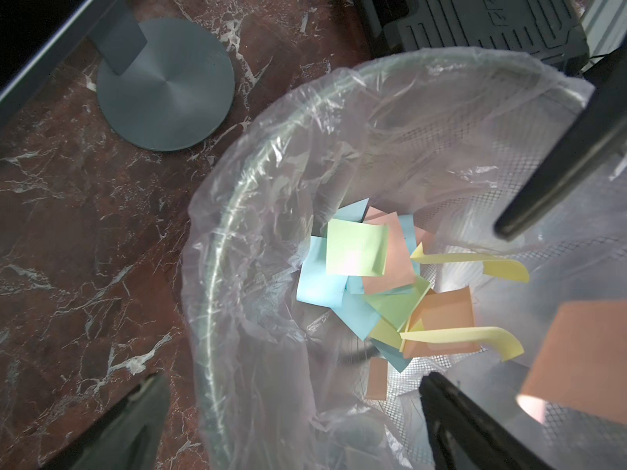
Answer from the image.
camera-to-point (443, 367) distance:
25cm
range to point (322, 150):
14cm
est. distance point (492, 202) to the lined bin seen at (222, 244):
19cm
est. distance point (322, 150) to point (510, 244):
15cm
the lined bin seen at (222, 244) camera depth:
10cm
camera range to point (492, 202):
20cm
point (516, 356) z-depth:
20cm
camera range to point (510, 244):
20cm
